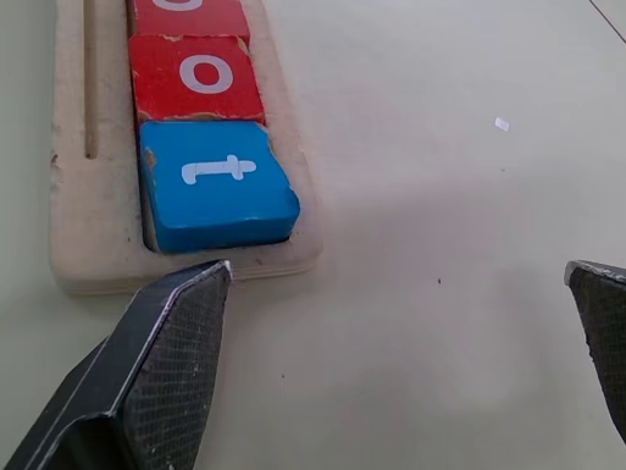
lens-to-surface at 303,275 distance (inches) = 5
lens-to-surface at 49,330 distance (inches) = 4
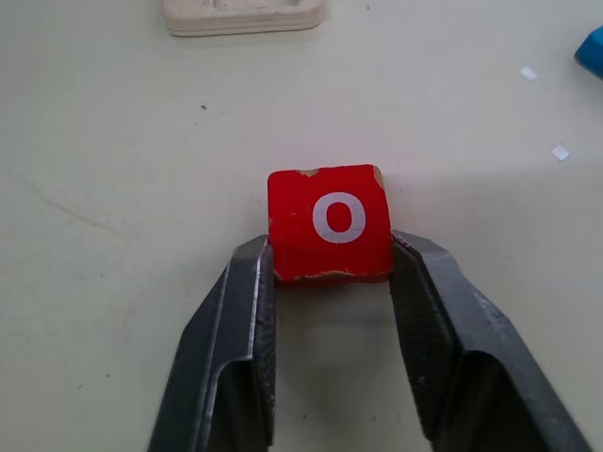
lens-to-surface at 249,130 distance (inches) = 5
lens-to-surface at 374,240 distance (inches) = 4
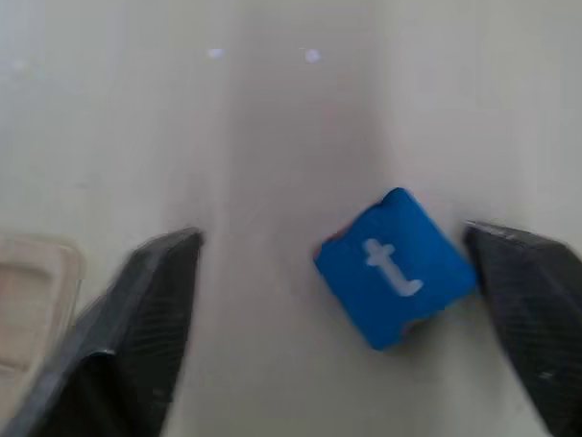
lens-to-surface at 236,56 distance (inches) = 5
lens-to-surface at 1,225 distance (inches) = 5
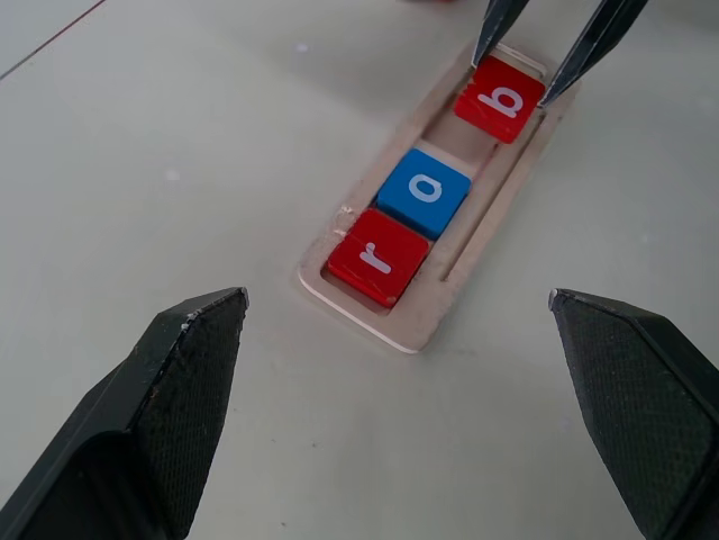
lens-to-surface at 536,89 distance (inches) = 8
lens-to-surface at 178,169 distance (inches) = 7
